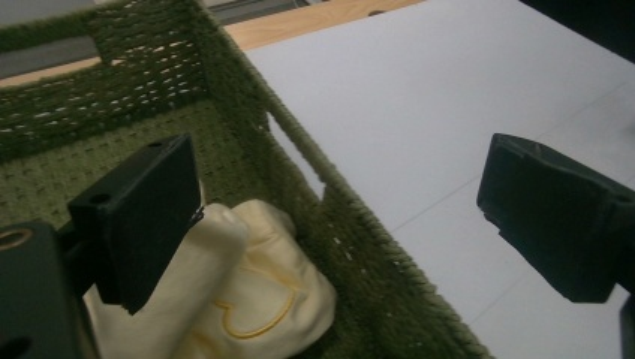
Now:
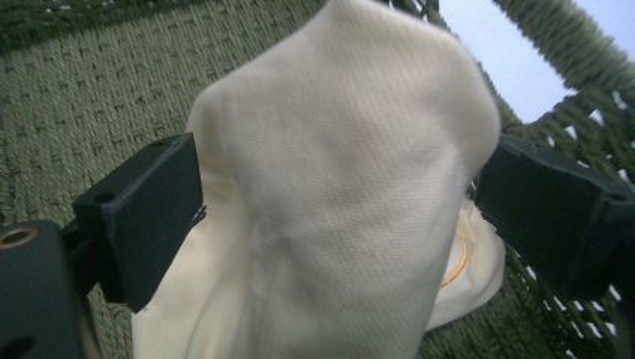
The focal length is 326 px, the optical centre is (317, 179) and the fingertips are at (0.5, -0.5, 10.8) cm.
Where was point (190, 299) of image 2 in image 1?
out of view
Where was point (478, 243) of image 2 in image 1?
[307, 292]
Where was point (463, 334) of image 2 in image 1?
out of view
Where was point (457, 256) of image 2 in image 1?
[279, 306]
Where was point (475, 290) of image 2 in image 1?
[300, 329]
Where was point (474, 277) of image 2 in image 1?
[298, 318]
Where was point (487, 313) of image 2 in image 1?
[339, 351]
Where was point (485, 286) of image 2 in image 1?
[311, 325]
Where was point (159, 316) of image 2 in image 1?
out of view
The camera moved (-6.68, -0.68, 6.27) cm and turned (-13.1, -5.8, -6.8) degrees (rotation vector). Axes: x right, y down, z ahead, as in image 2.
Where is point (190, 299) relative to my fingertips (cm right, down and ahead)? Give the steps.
Match in image 1: out of view, so can't triangulate
Depth by eye ~ 14.9 cm
Right of the camera = (x - centre x) * depth / focal length = (190 - 317) * 14.9 / 326 = -5.8 cm
Down from the camera = (y - centre y) * depth / focal length = (299 - 179) * 14.9 / 326 = 5.5 cm
Offset = (right, down, depth) - fingertips = (-5.8, 5.5, 14.9) - (0.5, -0.5, 10.8) = (-6.3, 6.0, 4.1) cm
Would the fingertips close on that exact spot? no
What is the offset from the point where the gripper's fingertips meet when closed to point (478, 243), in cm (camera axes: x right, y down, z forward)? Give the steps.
Match in image 1: (307, 292)
Lens distortion: small
Without the rotation = (307, 292) rotated by (13.1, 5.8, 6.8) degrees = (331, 214)
Parallax in x = 331 - 478 = -147 px
Pixels from centre = 331 - 317 = 14 px
Depth = (focal length * move right - pixels from centre * move ahead) / parallax = (326 * (-6.68) - 14 * 6.27) / (-147) = (-2177.68 - 87.78) / (-147) = -2265.46 / (-147) = 15.4 cm
Right of the camera = (x - centre x) * depth / focal length = (478 - 317) * 15.4 / 326 = 7.6 cm
Down from the camera = (y - centre y) * depth / focal length = (243 - 179) * 15.4 / 326 = 3.0 cm
Offset = (right, down, depth) - fingertips = (7.6, 3.0, 15.4) - (0.5, -0.5, 10.8) = (7.1, 3.5, 4.6) cm
Would the fingertips close on that exact spot? no
